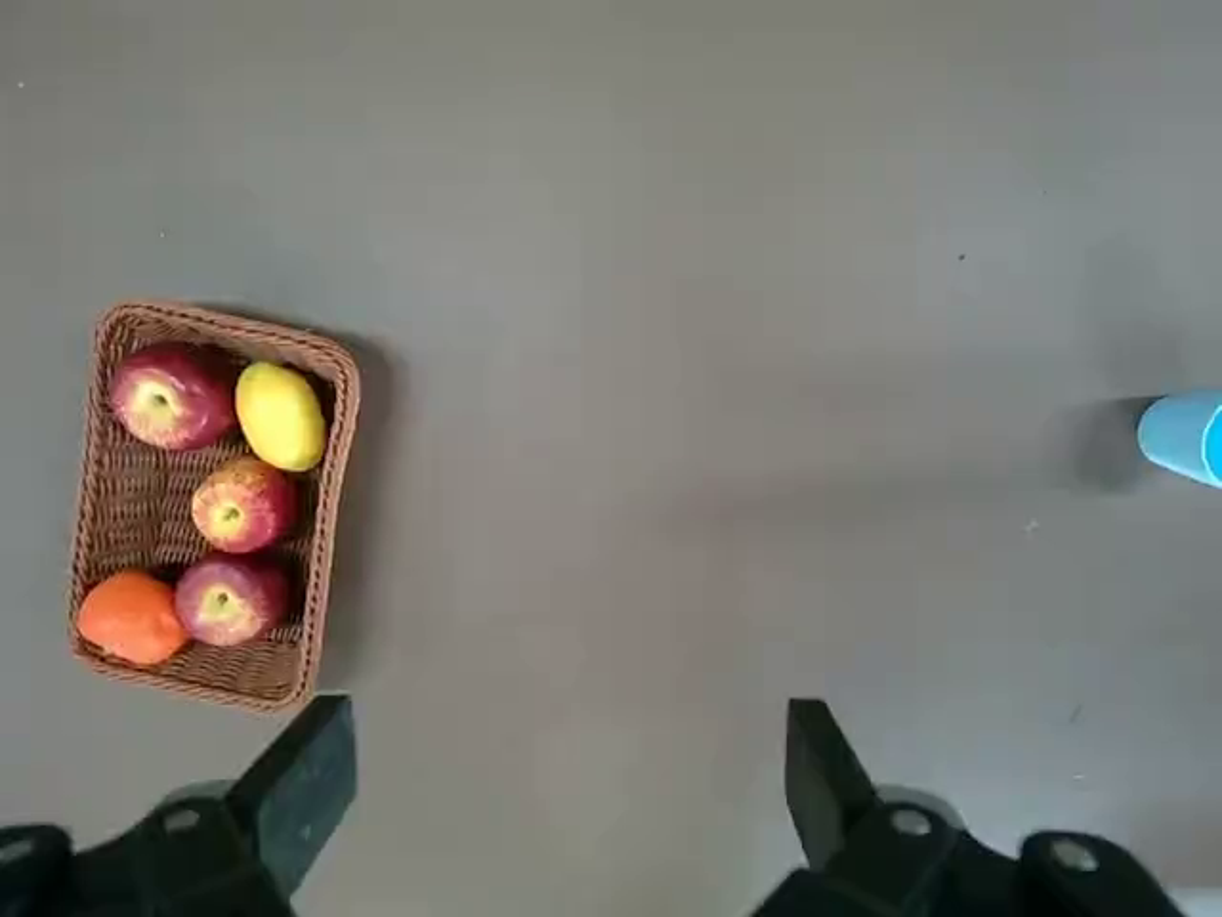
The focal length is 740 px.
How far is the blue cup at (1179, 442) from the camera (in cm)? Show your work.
True span ≈ 6.1 cm
Endpoints: (1179, 394), (1179, 474)
Span in pixels = 474 - 394 = 80 px
Distance from the camera = focal length · true span / span in pixels = 740 · 6.1 / 80 = 56.4 cm
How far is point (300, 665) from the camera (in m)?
0.568
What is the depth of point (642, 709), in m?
0.638
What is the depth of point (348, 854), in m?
0.667
